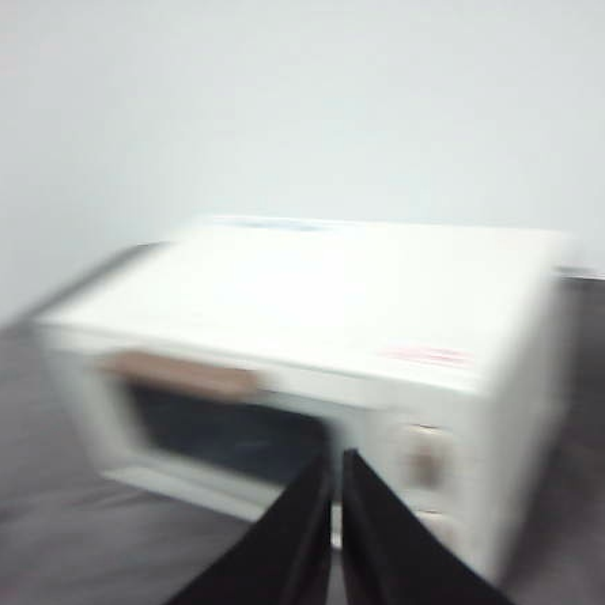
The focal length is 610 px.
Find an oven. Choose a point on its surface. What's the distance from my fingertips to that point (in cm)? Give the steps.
Where the fingertips would meet: pixel (338, 471), depth ≈ 12.3 cm
Oven: pixel (322, 369), depth ≈ 37.6 cm
Ahead = object depth - fingertip depth = 37.6 - 12.3 = 25.3 cm
Right of the fingertips ≈ -0.7 cm
Down from the fingertips ≈ -0.2 cm
Distance = √(ahead² + right² + down²) = √(25.3² + (-0.7)² + (-0.2)²) = 25.3 cm
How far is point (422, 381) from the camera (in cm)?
34.5
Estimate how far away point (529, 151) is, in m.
0.73
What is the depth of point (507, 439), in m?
0.40
